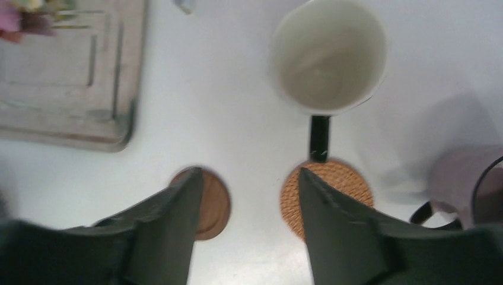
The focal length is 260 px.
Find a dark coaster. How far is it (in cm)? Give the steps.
Location: (215, 205)
Opposite edges: (211, 238), (218, 176)
Size in pixels = √((218 − 211)² + (238 − 176)²) = 62 px
True size ≈ 7.6 cm
Distance = focal length × true size / size in pixels = 260 × 7.6 / 62 = 31.9 cm
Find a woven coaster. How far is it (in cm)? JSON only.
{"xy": [350, 184], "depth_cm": 27.2}
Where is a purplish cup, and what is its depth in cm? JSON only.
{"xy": [465, 181], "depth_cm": 18.9}
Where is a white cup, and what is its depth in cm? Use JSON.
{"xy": [329, 56], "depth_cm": 27.1}
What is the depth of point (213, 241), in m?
0.317
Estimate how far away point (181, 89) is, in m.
0.325
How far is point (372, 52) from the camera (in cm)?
20.3
